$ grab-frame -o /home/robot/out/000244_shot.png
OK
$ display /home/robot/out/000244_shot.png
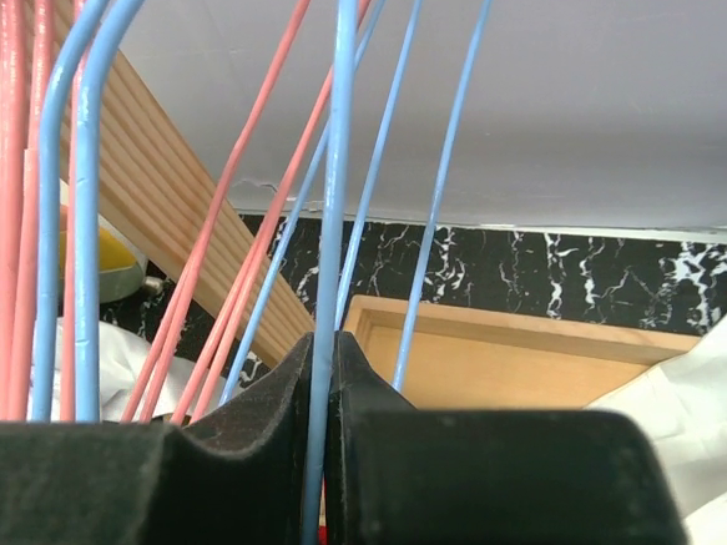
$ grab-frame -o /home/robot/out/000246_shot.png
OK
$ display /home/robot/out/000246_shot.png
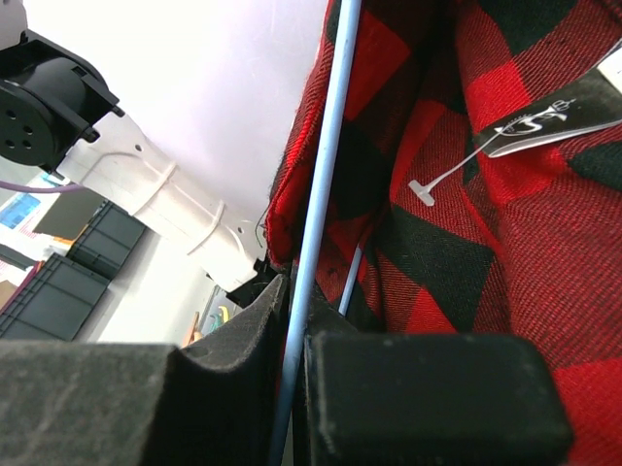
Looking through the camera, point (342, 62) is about 9.3 cm away.
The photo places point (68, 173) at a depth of 32.0 cm.
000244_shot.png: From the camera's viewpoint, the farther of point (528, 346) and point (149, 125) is point (528, 346).
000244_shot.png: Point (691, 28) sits 36.9 cm from the camera.
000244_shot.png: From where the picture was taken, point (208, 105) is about 56.1 cm away.
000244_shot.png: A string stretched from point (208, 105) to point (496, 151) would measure 32.6 cm.
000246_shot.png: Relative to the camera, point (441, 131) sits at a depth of 18.2 cm.
